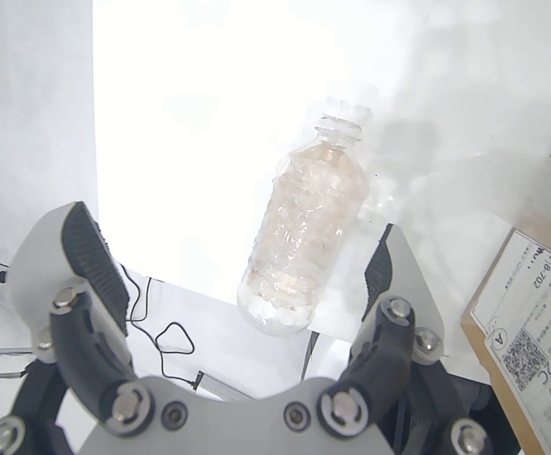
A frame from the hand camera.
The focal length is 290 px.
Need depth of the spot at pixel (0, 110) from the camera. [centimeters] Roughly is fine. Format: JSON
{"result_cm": 98}
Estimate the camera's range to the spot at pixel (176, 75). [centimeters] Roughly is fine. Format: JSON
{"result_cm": 23}
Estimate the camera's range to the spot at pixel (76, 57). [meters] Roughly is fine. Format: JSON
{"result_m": 0.85}
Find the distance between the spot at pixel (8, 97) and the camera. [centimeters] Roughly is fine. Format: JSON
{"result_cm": 95}
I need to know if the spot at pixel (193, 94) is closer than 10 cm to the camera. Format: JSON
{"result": false}
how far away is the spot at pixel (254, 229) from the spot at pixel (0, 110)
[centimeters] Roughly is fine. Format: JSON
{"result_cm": 139}
